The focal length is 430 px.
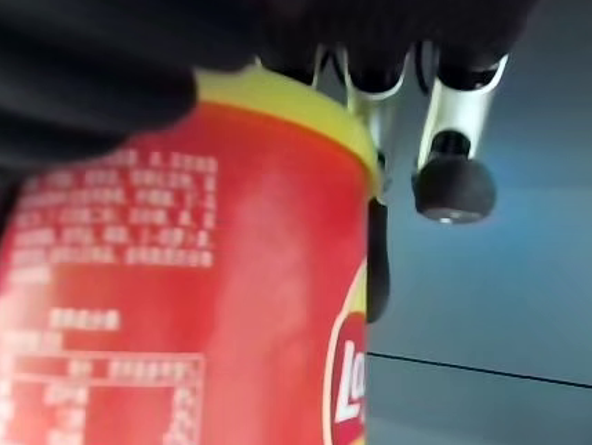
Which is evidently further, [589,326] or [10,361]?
[589,326]

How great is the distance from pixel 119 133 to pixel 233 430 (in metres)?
0.044

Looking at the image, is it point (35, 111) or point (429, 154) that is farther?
point (429, 154)

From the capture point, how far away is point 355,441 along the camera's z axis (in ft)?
0.242

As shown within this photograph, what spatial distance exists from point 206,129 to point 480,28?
0.143ft

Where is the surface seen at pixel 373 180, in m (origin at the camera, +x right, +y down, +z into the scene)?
(0.016, -0.009, 0.092)

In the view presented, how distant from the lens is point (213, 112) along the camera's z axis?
69mm

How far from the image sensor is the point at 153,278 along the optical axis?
0.062 meters

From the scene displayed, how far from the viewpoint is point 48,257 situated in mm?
65

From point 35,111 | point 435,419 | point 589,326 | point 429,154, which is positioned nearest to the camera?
point 35,111

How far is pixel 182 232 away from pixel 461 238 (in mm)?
224

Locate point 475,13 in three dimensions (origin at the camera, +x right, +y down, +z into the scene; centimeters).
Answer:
(2.6, -3.0, 6.4)

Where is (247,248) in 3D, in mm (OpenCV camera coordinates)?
(-7, 4, 66)

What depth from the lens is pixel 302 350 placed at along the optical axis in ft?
0.221

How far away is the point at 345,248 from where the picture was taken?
7.7cm

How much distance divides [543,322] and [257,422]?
209 mm

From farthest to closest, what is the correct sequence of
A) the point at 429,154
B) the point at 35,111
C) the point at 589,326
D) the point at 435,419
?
the point at 435,419, the point at 589,326, the point at 429,154, the point at 35,111

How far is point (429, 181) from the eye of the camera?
0.104 metres

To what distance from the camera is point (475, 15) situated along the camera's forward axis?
6.4cm

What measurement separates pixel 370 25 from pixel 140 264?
48mm

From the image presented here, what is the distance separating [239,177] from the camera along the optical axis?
68 mm

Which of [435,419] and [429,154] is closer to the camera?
[429,154]

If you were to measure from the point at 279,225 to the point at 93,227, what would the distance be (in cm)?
2.6
